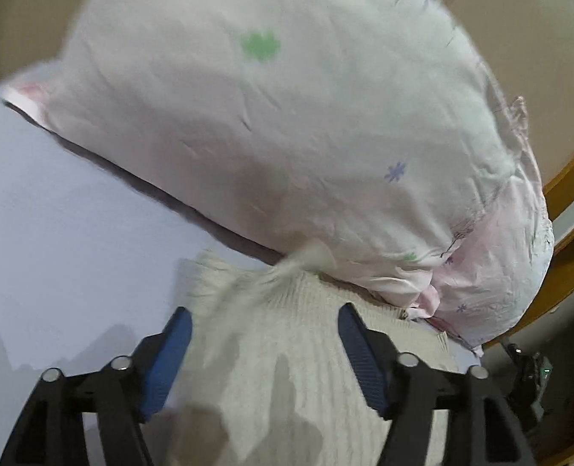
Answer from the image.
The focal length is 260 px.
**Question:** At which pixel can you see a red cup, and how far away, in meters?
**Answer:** This image doesn't seem to have a red cup in it.

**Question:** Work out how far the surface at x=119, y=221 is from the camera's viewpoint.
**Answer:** Approximately 0.159 metres.

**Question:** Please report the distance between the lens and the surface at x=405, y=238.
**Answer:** Approximately 0.249 metres.

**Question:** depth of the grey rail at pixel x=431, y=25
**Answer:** This photo doesn't show any grey rail.

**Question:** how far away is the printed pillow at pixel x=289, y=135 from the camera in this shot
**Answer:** Approximately 0.172 metres.

